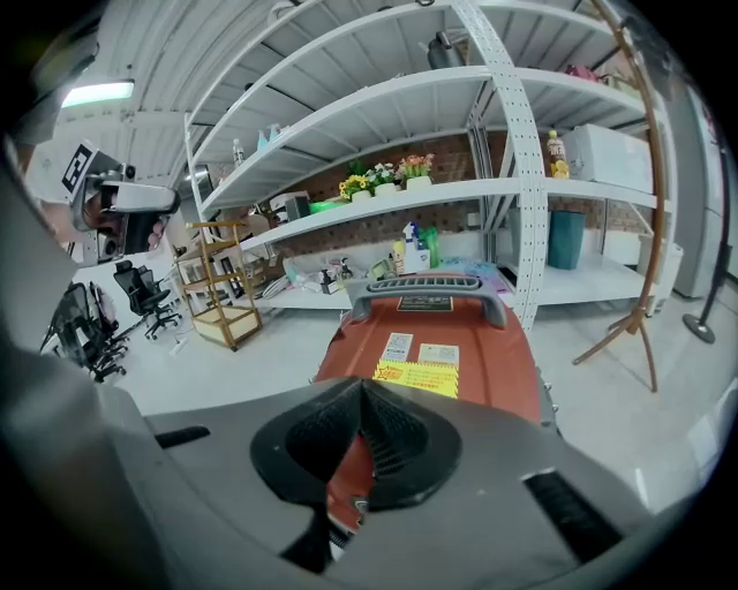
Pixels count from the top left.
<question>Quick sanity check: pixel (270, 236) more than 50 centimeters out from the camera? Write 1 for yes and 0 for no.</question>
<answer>1</answer>
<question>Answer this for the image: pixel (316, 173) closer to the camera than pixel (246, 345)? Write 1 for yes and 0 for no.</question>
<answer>0</answer>
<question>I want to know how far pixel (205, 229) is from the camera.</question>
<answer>111.1 centimeters.</answer>
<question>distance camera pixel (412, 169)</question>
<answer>70.0 centimeters.</answer>
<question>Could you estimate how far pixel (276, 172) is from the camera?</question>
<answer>97.5 centimeters.</answer>
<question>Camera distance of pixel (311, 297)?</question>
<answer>102.3 centimeters.</answer>
